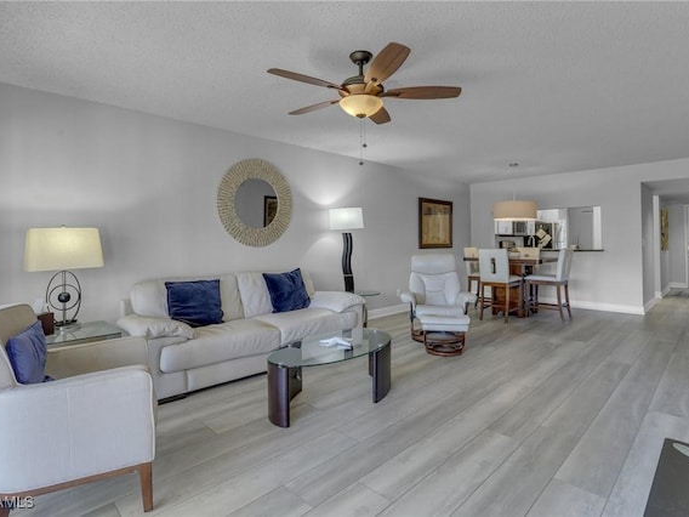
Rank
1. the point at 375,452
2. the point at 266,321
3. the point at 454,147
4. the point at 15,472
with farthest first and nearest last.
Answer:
the point at 454,147
the point at 266,321
the point at 375,452
the point at 15,472

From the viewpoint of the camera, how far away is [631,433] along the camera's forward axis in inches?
89.9

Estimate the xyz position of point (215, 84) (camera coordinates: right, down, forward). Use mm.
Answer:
(-1023, -1376, 2913)

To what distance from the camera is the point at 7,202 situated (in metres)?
2.82

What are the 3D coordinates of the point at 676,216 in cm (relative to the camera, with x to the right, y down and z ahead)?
(782, -99, 889)

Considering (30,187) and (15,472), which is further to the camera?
(30,187)

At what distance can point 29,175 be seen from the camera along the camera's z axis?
291 cm

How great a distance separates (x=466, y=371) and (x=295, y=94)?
112 inches

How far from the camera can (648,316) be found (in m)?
5.79

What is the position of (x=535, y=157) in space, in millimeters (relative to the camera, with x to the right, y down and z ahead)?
(2808, -1491, 5506)

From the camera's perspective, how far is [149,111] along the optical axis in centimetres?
346

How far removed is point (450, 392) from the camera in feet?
9.53

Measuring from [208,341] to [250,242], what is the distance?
159cm

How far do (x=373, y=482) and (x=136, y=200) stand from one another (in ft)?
10.2

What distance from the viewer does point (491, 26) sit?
2.18 meters

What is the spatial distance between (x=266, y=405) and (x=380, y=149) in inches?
142

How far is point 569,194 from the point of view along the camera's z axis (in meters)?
6.68

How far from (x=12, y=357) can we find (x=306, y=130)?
10.8 ft

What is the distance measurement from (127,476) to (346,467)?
1.13m

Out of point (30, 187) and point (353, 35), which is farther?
point (30, 187)

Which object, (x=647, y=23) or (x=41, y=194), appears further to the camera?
(x=41, y=194)

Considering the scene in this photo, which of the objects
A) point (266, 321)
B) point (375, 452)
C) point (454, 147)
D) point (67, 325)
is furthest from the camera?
point (454, 147)

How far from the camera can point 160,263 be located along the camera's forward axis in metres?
3.60
